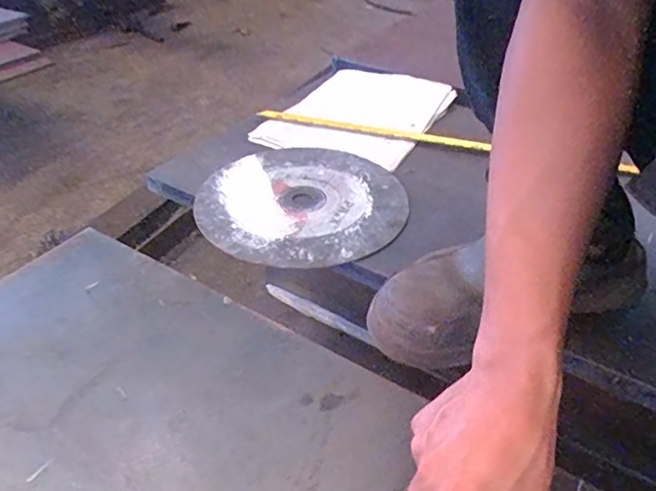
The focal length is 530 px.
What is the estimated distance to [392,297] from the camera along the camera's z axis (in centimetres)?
46.8

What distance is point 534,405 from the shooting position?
0.317 metres

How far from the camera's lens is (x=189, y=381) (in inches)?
18.54

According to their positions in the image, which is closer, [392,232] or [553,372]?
[553,372]

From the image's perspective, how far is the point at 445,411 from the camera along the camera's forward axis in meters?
0.344

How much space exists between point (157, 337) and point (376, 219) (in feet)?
0.905

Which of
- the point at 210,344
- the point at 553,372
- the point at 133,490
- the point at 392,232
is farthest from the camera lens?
the point at 392,232

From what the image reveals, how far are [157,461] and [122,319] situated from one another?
0.169 metres

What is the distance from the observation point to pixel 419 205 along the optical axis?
2.135 ft

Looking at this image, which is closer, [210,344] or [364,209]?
[210,344]

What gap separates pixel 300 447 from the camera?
0.422m

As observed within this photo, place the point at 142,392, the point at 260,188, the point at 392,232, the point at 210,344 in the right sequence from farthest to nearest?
the point at 260,188 → the point at 392,232 → the point at 210,344 → the point at 142,392

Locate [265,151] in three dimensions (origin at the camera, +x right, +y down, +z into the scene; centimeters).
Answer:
(-8.7, -13.2, 75.3)

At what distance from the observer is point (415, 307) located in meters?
0.454

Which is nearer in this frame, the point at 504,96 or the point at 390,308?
the point at 504,96

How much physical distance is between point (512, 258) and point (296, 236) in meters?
0.310

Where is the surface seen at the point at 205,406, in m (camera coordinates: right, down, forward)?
(-0.104, 0.137, 0.450)

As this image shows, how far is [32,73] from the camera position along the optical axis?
6.559ft

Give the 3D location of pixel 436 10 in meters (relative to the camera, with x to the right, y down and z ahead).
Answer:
(0.255, -0.554, 1.262)

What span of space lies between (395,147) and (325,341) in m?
0.381

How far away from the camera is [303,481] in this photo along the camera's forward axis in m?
0.400

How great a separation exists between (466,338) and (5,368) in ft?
1.340

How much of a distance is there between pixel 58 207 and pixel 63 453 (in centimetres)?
168.1
